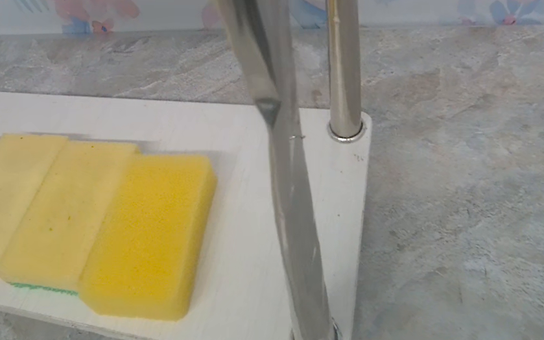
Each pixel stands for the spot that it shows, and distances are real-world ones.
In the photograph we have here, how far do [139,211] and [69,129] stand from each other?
0.15 meters

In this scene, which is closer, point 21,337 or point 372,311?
point 372,311

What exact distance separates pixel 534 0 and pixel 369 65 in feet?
0.66

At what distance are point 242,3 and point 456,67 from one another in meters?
0.44

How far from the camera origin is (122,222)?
12.24 inches

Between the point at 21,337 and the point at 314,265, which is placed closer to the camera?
the point at 314,265

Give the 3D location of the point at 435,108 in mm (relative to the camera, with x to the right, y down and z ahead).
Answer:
(164, -59, 440)

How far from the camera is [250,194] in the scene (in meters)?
0.34

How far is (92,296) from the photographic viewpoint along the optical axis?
0.29 m

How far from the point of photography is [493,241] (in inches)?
13.97

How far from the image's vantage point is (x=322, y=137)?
35.8cm

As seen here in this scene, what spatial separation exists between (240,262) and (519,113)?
306mm

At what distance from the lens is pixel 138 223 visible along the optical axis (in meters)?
0.31

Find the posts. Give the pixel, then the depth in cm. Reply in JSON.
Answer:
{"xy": [268, 94], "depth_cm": 9.4}

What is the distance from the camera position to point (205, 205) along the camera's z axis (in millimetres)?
322

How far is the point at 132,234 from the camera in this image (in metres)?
0.30

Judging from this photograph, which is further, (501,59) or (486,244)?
(501,59)

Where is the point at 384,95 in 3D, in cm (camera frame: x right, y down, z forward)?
(11.8, -7.5, 46.2)
